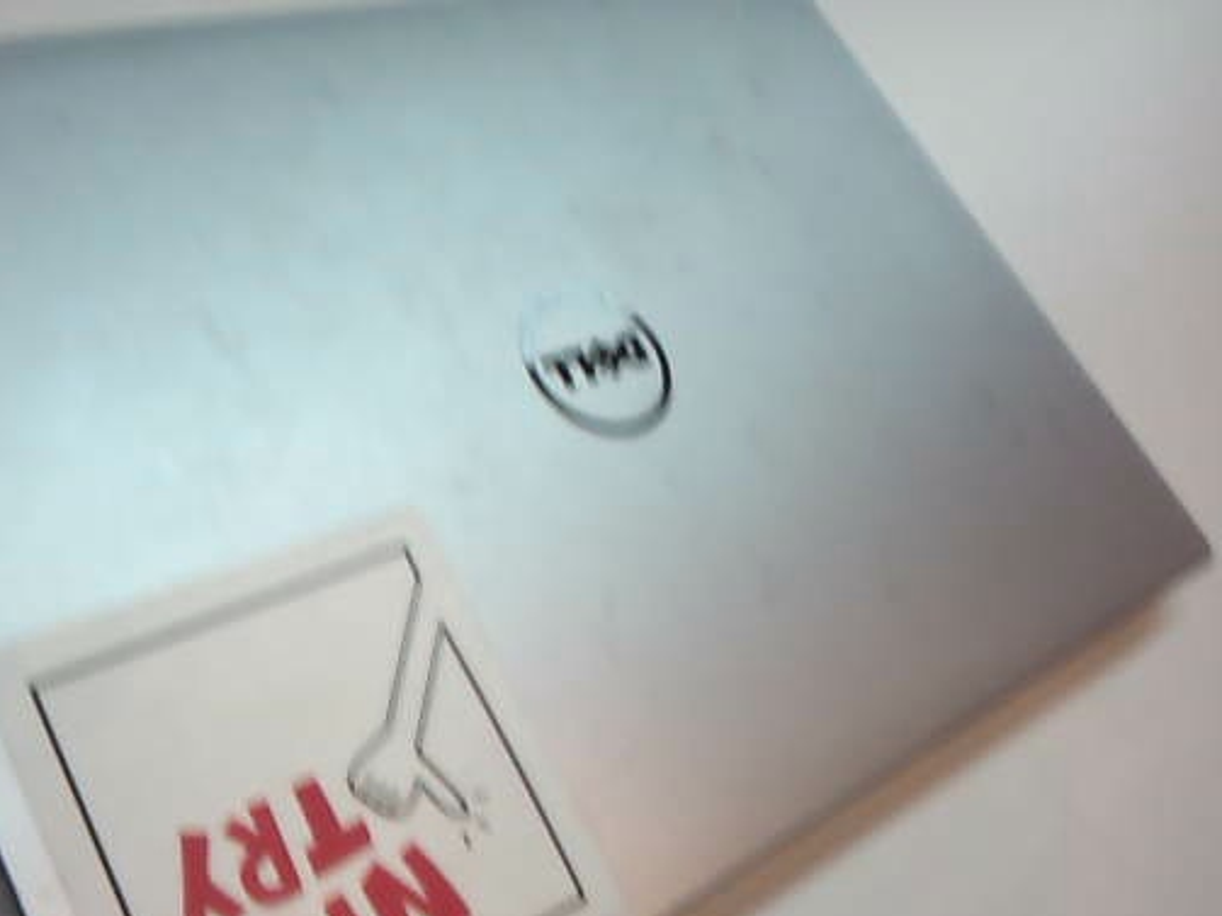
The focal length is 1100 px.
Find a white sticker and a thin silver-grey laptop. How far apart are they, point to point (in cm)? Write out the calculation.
White sticker: at (280, 778), depth ≈ 19.7 cm
Thin silver-grey laptop: at (440, 460), depth ≈ 23.7 cm
Difference across the image ≈ 6.7 cm
Depth difference = 23.7 - 19.7 = 4.0 cm
Straight-line distance = √(difference across the image² + depth difference²) = √(6.7² + 4.0²) = 7.8 cm
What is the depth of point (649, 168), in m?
0.30
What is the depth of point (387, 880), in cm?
19.7
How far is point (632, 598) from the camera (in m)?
0.24
